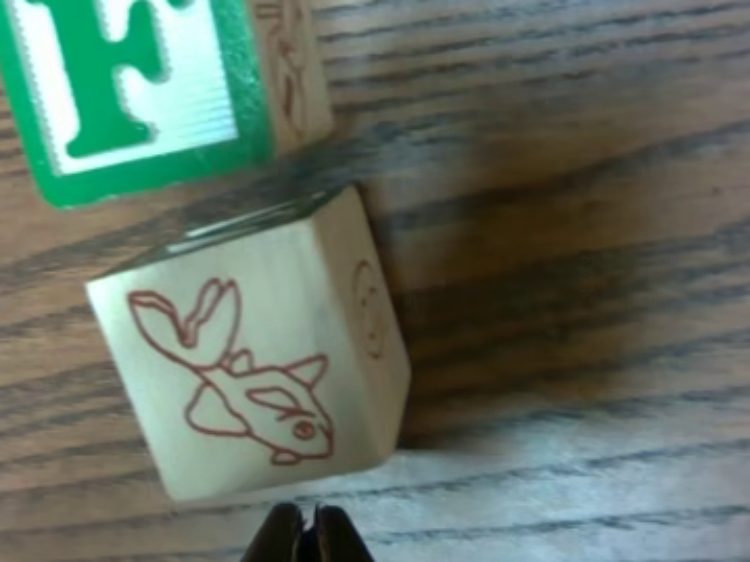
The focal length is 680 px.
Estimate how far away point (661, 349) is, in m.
0.097
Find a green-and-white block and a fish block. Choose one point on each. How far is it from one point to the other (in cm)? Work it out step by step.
Green-and-white block: pixel (147, 13), depth ≈ 6.9 cm
Fish block: pixel (249, 324), depth ≈ 7.7 cm
Gap across the image ≈ 3.4 cm
Depth gap = 7.7 - 6.9 = 0.8 cm
Total distance = √(gap across the image² + depth gap²) = √(3.4² + 0.8²) = 3.5 cm
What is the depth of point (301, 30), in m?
0.086
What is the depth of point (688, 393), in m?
0.097
